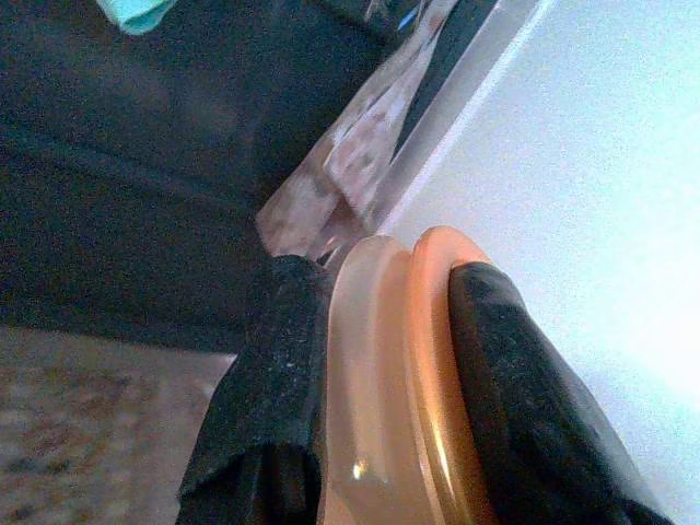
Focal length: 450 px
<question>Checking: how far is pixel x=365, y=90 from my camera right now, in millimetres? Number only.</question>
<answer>555</answer>
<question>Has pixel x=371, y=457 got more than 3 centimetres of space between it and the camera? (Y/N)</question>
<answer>Y.</answer>
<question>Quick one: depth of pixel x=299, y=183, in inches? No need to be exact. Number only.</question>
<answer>24</answer>
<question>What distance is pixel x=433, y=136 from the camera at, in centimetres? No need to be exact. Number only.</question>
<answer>68</answer>
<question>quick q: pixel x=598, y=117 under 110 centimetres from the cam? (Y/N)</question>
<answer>Y.</answer>
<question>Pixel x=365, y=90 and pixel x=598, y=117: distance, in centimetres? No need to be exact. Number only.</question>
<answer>27</answer>
